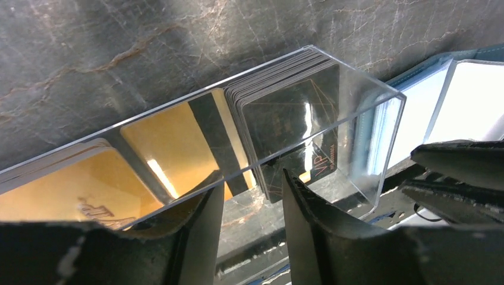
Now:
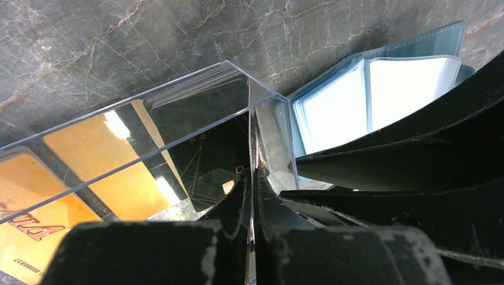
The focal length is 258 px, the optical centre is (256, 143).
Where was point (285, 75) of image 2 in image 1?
[378, 65]
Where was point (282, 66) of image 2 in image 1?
[379, 55]
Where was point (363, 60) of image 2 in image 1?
[451, 61]
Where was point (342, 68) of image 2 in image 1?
[430, 66]
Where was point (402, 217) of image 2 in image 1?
moved
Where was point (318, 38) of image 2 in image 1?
[418, 31]
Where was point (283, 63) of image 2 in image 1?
[381, 52]
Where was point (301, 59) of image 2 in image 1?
[396, 50]
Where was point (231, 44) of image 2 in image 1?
[345, 24]
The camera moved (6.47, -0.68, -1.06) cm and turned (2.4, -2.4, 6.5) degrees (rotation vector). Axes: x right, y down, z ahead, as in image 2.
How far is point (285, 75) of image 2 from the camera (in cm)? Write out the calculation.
Same point in image 1: (378, 65)
Lens distortion: small
Corrected for the turn = (378, 65) rotated by (-2.4, 2.4, -6.5) degrees = (381, 61)
Shift in x = 381 - 285 = 96 px
Pixels from centre = 381 - 256 = 125 px
Depth = (focal length × move right - pixels from centre × move ahead) / shift = (258 × 6.47 - 125 × (-1.06)) / 96 = (1669.26 - (-132.5)) / 96 = 1801.76 / 96 = 18.8 cm
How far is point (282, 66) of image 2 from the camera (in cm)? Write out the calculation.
Same point in image 1: (379, 55)
Lens distortion: small
Corrected for the turn = (379, 55) rotated by (-2.4, 2.4, -6.5) degrees = (380, 51)
Shift in x = 380 - 282 = 98 px
Pixels from centre = 380 - 256 = 124 px
Depth = (focal length × move right - pixels from centre × move ahead) / shift = (258 × 6.47 - 124 × (-1.06)) / 98 = (1669.26 - (-131.44)) / 98 = 1800.7 / 98 = 18.4 cm
